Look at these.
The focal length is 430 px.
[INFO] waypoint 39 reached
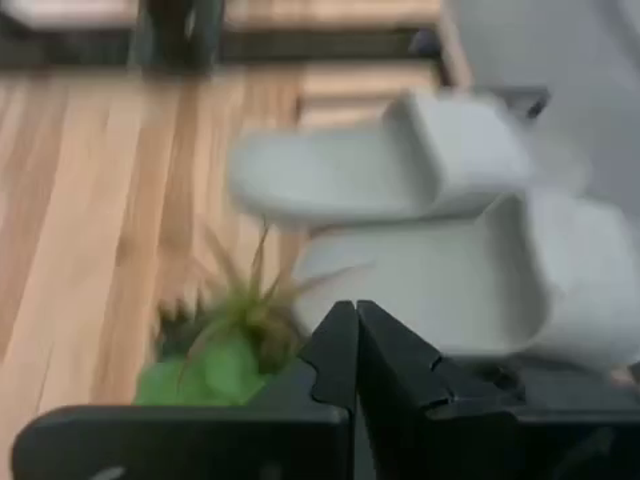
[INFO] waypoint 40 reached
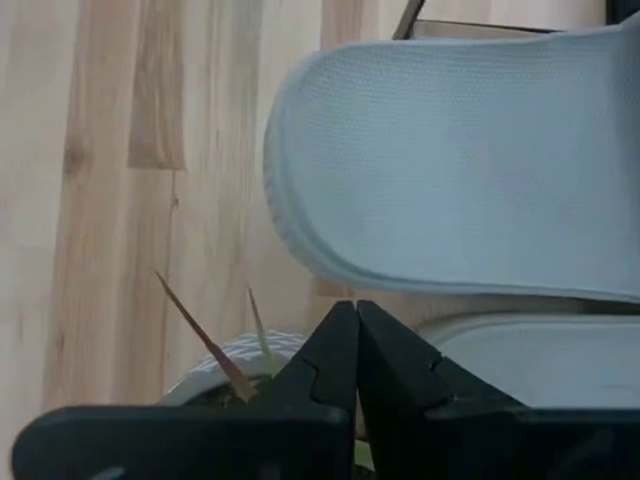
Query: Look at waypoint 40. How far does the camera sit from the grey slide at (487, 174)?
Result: Its depth is about 14 centimeters.
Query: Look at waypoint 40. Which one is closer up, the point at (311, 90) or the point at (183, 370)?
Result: The point at (311, 90).
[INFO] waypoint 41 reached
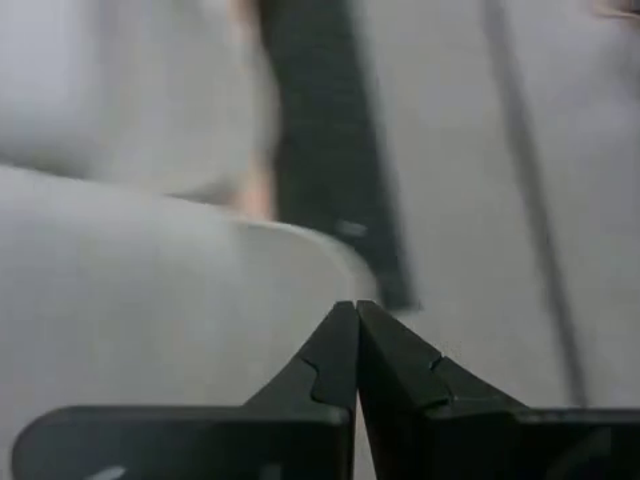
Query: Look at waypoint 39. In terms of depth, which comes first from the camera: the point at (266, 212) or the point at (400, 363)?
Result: The point at (400, 363) is in front.
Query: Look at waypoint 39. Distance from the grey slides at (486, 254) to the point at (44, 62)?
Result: About 65 centimeters.
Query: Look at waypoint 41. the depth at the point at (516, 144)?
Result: Depth: 180 centimeters.
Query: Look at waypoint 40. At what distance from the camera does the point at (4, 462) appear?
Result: It's 27 centimeters away.
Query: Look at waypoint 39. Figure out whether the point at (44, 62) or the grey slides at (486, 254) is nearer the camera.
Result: The grey slides at (486, 254) is closer to the camera.
